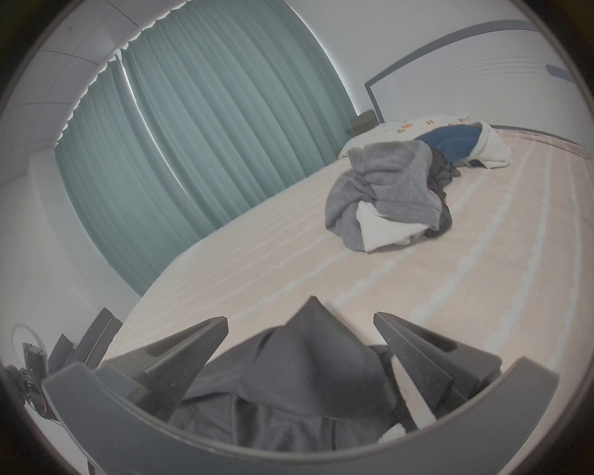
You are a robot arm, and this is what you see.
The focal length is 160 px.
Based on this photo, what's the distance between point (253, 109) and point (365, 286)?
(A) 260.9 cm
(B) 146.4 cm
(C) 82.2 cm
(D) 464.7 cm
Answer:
B
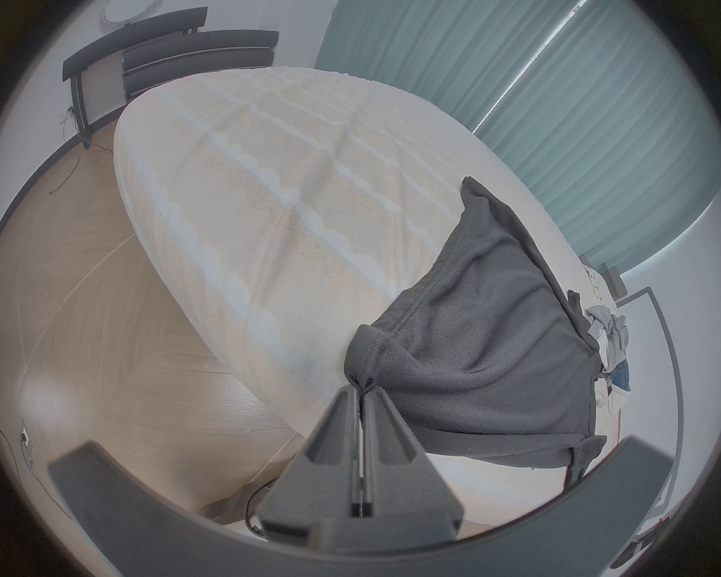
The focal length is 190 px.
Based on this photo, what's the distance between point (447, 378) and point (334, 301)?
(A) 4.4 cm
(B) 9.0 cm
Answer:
B
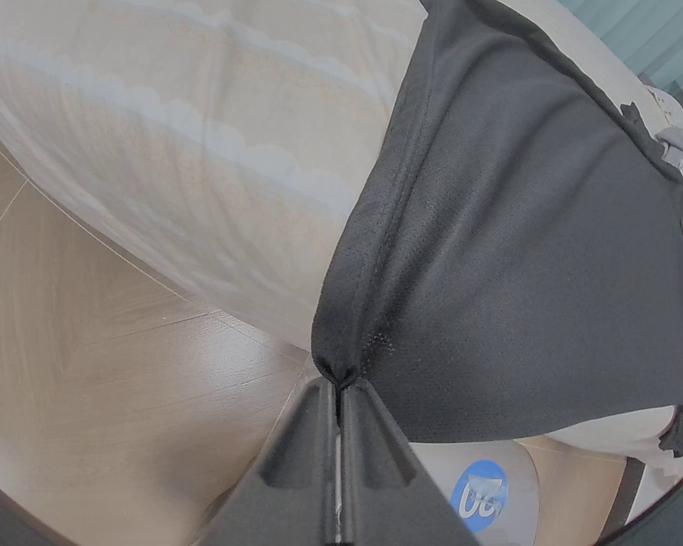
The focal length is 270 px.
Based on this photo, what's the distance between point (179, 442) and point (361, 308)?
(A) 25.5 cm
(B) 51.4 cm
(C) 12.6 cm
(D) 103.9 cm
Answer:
B
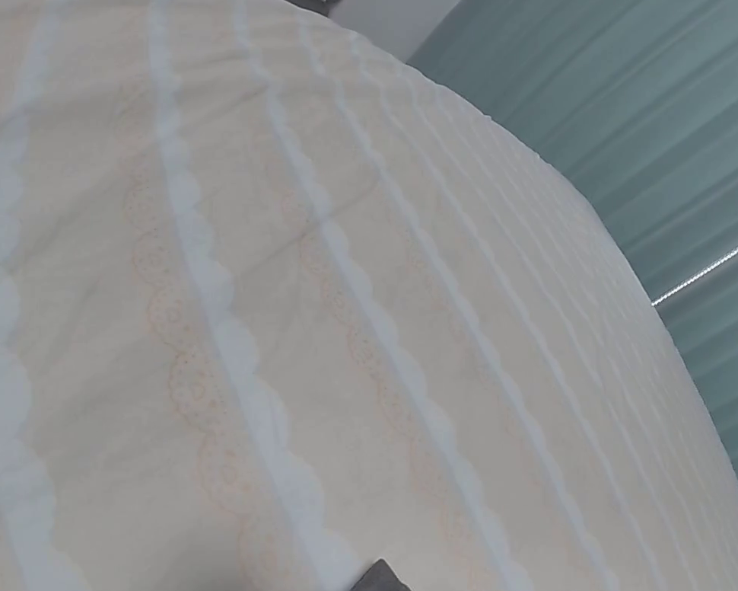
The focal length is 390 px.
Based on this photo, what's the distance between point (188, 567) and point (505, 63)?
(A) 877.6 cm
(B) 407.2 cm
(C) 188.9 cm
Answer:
C
